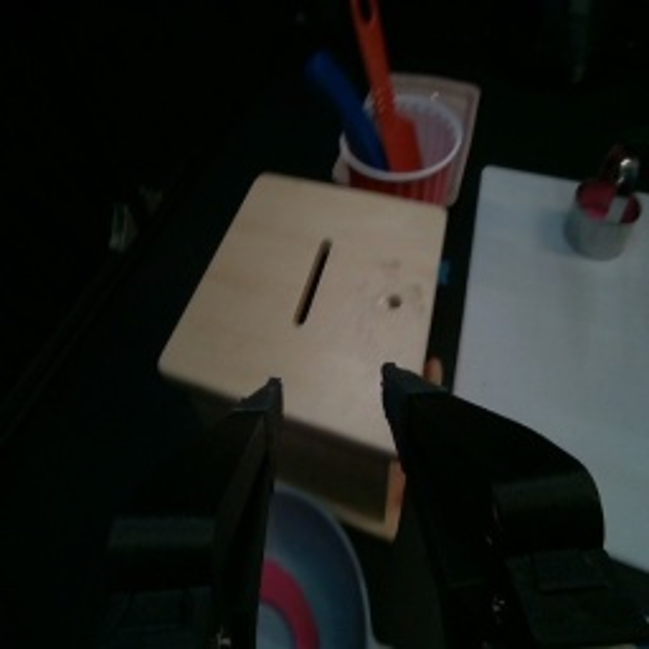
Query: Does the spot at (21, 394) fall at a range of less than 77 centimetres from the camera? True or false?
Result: true
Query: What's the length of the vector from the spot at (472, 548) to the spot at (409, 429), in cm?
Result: about 2.9 centimetres
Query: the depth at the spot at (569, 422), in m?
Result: about 0.325 metres
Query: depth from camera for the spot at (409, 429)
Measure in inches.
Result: about 4.7 inches
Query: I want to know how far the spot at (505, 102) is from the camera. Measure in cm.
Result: about 58.3 centimetres
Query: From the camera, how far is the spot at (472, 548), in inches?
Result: about 4.1 inches
